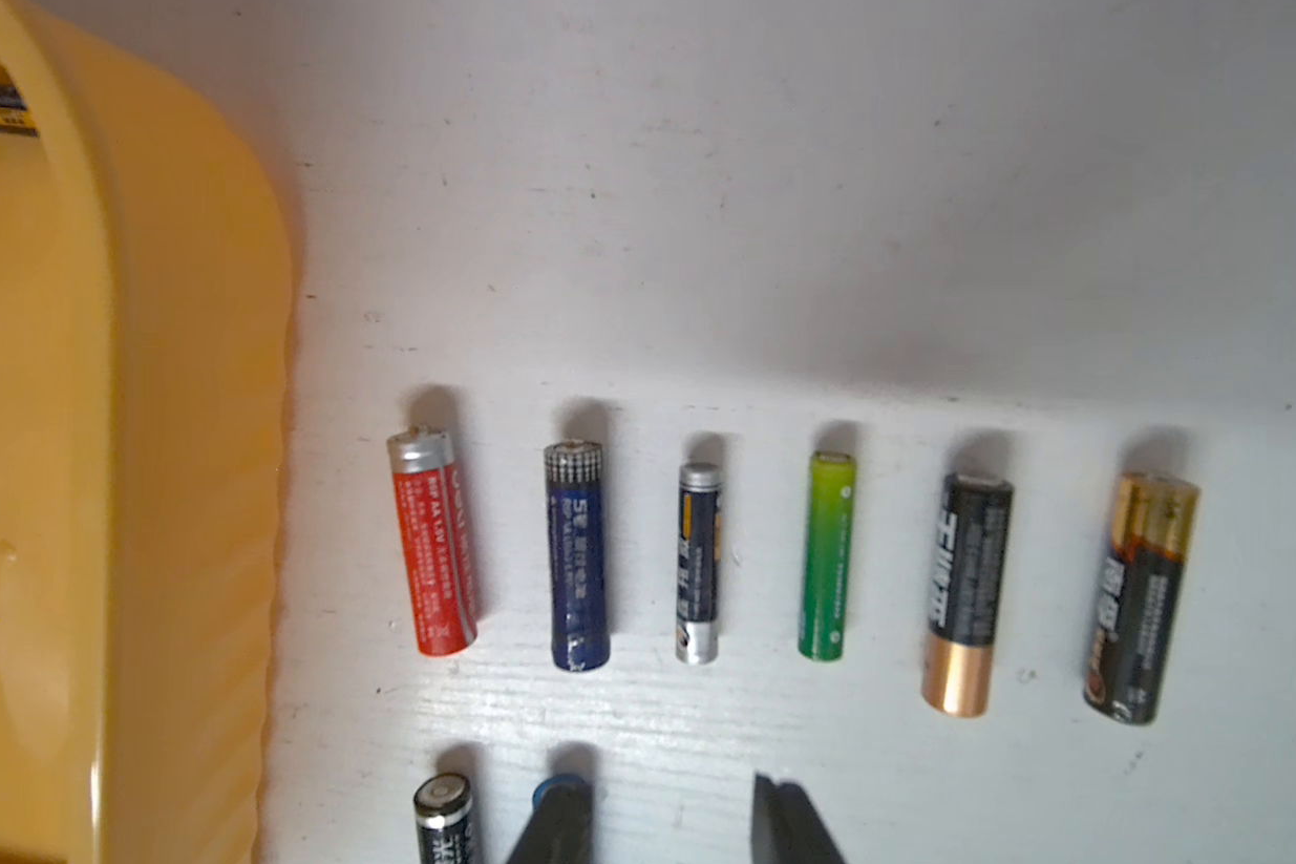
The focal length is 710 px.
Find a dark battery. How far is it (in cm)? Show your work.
Pixel: (1155, 499)
Edge pixels: (1113, 717), (1161, 476)
Span in pixels = √((1161 − 1113)² + (717 − 476)²) = 246 px
Physical span ≈ 4.9 cm
Distance = focal length × physical span ÷ span in pixels = 710 × 4.9 ÷ 246 = 14.1 cm
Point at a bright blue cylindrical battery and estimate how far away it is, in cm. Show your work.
Pixel: (574, 460)
Edge pixels: (573, 441), (580, 669)
Span in pixels = √((580 − 573)² + (669 − 441)²) = 228 px
Physical span ≈ 4.8 cm
Distance = focal length × physical span ÷ span in pixels = 710 × 4.8 ÷ 228 = 14.9 cm
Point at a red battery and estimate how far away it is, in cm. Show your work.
Pixel: (421, 451)
Edge pixels: (419, 427), (452, 654)
Span in pixels = √((452 − 419)² + (654 − 427)²) = 229 px
Physical span ≈ 4.8 cm
Distance = focal length × physical span ÷ span in pixels = 710 × 4.8 ÷ 229 = 14.9 cm
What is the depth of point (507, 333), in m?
0.158
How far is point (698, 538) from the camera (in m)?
0.153
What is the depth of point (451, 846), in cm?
16.7
